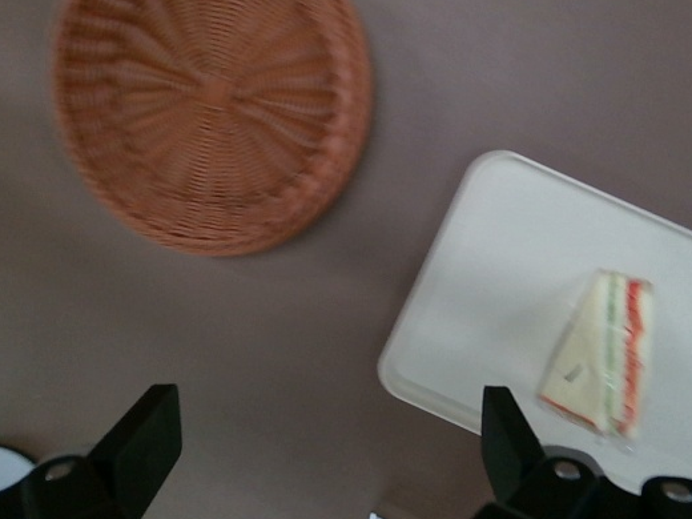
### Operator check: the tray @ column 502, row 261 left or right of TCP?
right

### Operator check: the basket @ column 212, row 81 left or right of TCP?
left

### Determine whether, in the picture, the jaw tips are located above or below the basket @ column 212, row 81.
Below.

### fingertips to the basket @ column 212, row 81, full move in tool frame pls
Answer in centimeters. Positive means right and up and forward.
(-13.7, 13.3, 34.7)

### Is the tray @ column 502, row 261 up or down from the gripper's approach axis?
down

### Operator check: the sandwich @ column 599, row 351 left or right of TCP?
right

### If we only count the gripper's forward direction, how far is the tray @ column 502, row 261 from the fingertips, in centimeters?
32.2

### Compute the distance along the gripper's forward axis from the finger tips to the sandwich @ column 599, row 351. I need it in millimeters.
310

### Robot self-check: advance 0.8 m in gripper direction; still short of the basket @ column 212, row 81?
Nope.

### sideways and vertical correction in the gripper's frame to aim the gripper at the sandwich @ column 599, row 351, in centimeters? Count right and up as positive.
(22.9, -12.0)

